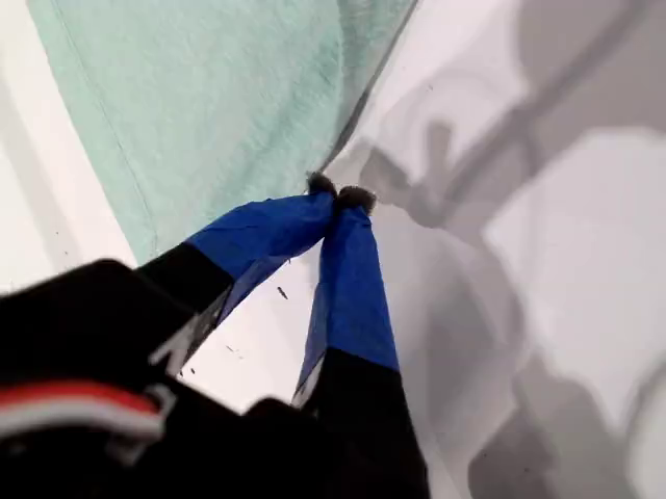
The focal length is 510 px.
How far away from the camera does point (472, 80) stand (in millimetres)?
150

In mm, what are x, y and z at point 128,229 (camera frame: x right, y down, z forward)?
(-99, -10, 253)

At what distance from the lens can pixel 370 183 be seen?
177 millimetres

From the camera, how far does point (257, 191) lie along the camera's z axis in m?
0.201

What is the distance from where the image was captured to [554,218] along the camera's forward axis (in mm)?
146

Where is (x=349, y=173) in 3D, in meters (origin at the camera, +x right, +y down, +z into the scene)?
(0.007, -0.027, 0.181)

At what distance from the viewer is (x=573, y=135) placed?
138 mm

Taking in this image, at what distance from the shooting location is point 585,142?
0.137 metres

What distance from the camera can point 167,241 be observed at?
0.778ft

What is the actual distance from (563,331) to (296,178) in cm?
10.3

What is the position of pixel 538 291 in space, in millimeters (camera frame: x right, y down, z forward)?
(62, 13, 153)

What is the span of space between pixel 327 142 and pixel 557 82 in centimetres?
7.5

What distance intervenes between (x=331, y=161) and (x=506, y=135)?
6.2 centimetres

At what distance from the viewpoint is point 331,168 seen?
185 millimetres

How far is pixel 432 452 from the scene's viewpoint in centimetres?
18.5

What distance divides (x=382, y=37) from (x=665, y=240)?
99 mm

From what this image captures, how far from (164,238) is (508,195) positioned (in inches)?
6.13
